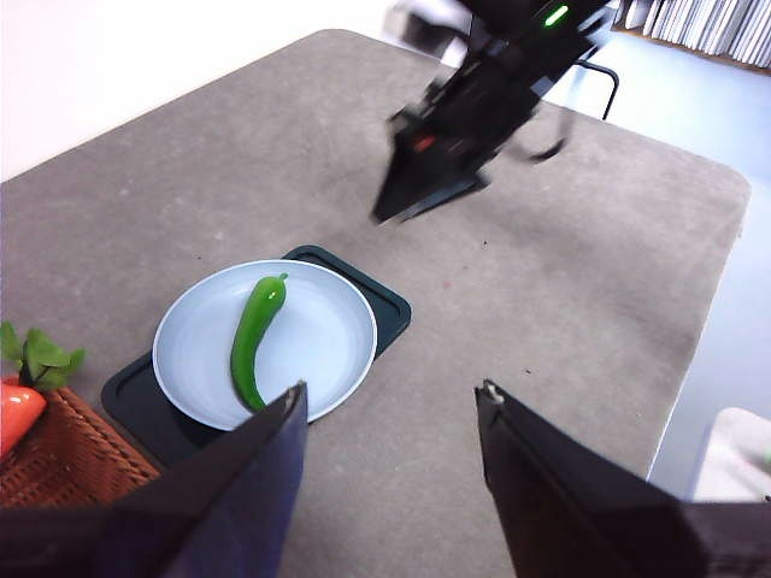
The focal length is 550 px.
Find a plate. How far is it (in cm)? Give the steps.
Position in the image: (319, 340)
Opposite edges: (153, 354), (376, 331)
Size in the image = √((376 − 153)² + (354 − 331)²) = 224 px
Actual size ≈ 20.4 cm
Distance = focal length × actual size ÷ size in the image = 550 × 20.4 ÷ 224 = 50.1 cm
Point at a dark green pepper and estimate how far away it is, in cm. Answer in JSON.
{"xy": [269, 294], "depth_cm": 54.6}
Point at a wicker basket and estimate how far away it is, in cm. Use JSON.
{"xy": [74, 460], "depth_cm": 42.4}
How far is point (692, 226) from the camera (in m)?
0.71
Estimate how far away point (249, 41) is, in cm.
92.1
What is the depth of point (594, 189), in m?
0.75
